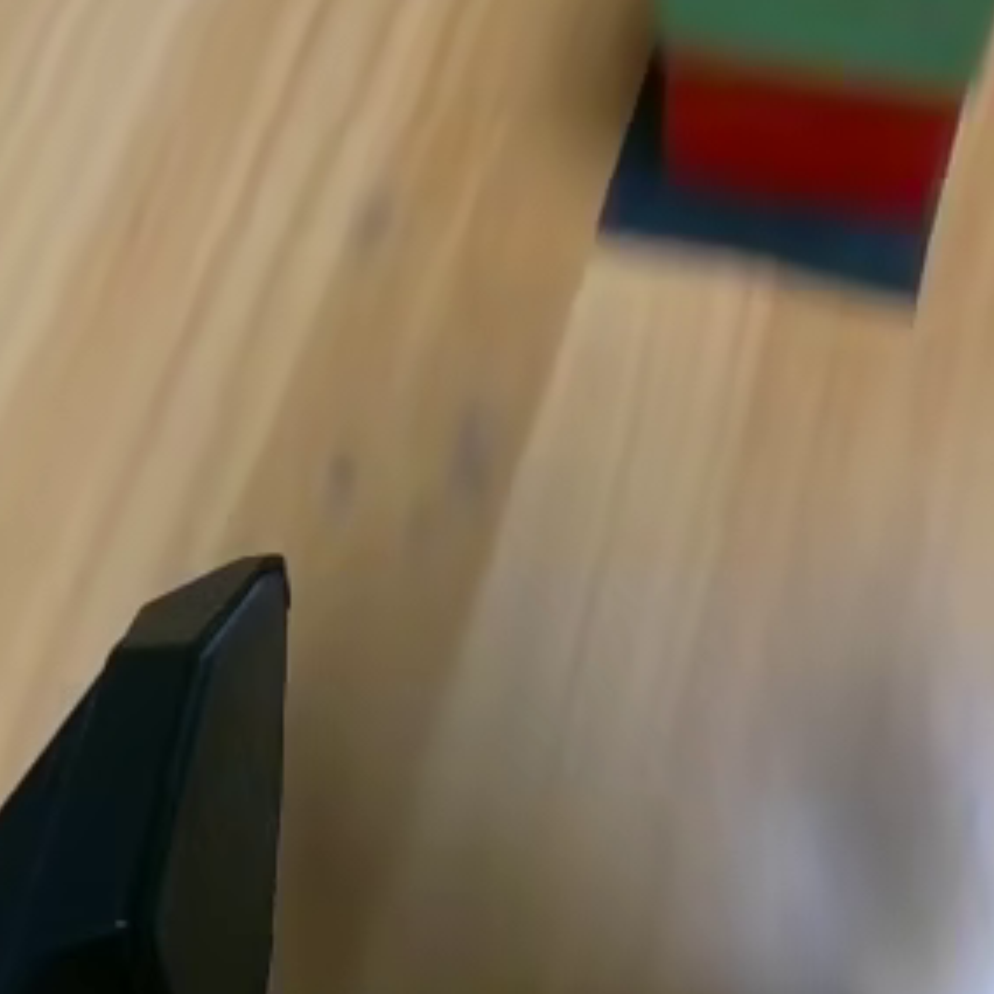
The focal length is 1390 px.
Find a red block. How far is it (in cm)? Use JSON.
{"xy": [743, 131], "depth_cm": 19.1}
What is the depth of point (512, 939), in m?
0.179
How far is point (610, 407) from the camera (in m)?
0.202
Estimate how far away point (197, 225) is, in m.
0.218
